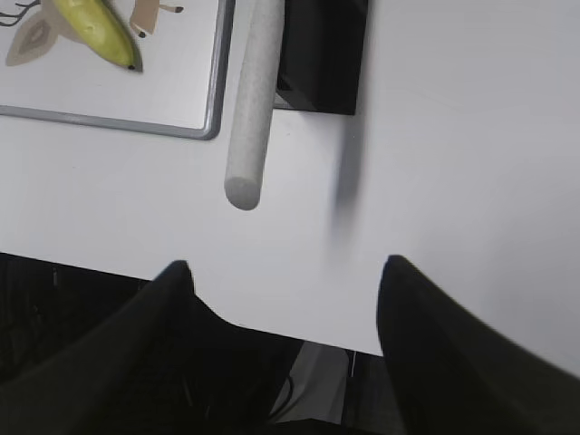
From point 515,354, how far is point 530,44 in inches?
12.34

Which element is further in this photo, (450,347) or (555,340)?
(555,340)

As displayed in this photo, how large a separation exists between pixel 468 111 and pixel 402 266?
25.8cm

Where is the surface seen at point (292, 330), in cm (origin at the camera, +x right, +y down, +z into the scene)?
(0.0, 10.6, 36.4)

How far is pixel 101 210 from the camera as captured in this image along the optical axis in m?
0.40

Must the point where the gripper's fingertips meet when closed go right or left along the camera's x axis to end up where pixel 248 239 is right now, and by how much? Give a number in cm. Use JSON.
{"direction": "left", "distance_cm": 3.5}

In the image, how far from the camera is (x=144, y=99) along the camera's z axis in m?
0.38

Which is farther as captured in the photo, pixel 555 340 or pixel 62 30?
pixel 62 30

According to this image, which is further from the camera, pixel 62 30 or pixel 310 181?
pixel 62 30

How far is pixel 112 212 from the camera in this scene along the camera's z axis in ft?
1.29

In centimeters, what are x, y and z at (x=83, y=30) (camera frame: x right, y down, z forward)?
(-16.5, -13.6, 35.6)

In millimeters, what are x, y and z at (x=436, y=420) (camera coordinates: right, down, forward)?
(27, 41, 83)

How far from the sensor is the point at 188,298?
113 millimetres

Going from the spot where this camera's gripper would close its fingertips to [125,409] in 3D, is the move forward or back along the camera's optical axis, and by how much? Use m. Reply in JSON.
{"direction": "back", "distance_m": 0.048}

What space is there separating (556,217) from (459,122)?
9.6cm

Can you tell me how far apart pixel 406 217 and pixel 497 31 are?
0.15 m

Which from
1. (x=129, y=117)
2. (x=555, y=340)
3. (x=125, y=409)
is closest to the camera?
(x=125, y=409)

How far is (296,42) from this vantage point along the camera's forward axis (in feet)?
0.85

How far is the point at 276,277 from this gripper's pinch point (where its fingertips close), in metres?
0.25

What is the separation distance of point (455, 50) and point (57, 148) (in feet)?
1.14

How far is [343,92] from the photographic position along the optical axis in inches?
13.71

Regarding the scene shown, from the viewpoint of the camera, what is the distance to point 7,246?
0.42m

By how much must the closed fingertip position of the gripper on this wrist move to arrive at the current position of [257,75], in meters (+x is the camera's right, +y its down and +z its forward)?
(-0.015, -0.087, 0.096)

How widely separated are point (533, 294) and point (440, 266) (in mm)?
66

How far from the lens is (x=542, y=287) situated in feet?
1.06

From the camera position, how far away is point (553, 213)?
322mm

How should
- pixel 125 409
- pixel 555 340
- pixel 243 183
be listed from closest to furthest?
1. pixel 125 409
2. pixel 243 183
3. pixel 555 340
